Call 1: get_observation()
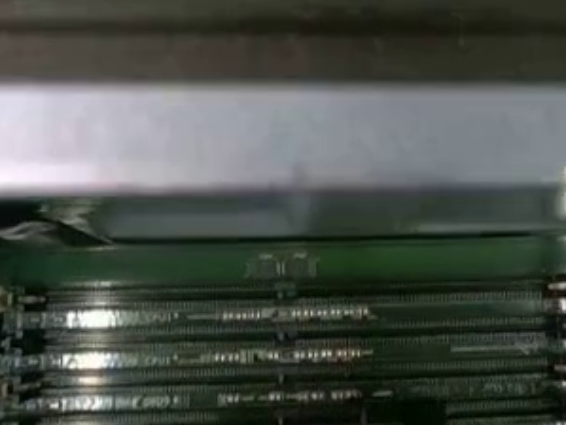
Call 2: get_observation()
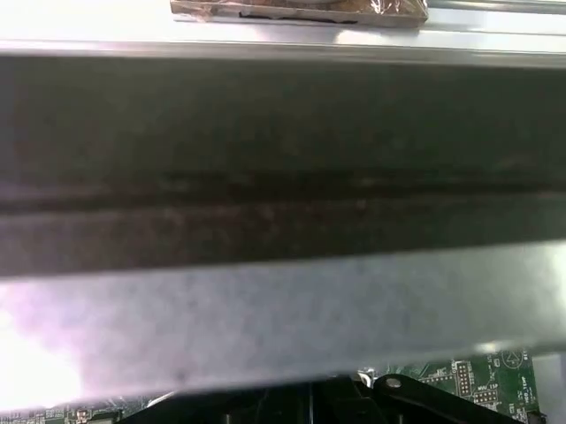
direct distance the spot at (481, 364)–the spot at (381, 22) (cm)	20.7
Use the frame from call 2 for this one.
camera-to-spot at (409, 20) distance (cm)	22.0
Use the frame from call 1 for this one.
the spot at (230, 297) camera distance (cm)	19.4
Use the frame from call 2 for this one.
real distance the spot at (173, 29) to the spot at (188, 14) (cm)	1.2
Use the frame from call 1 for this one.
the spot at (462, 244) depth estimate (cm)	19.4
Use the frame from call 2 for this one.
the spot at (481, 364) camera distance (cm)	17.9
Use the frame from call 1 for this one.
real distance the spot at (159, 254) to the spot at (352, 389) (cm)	5.9
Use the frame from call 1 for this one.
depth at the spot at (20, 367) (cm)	18.5
